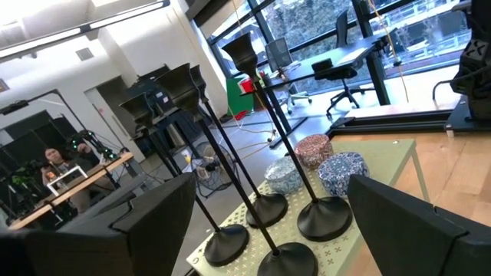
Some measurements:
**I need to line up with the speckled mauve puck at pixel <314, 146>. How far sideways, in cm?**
Right: 10.0 centimetres

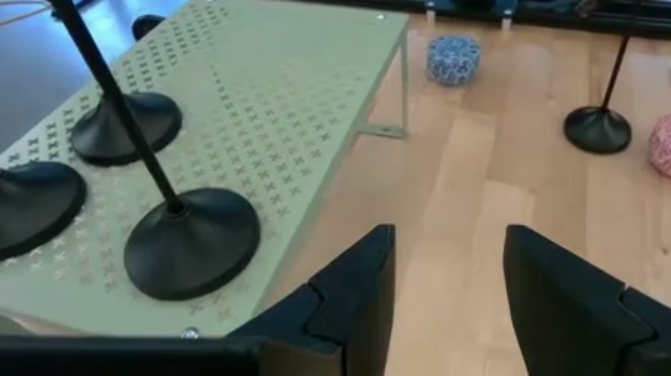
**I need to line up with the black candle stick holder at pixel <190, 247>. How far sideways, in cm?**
Left: 11.6 centimetres

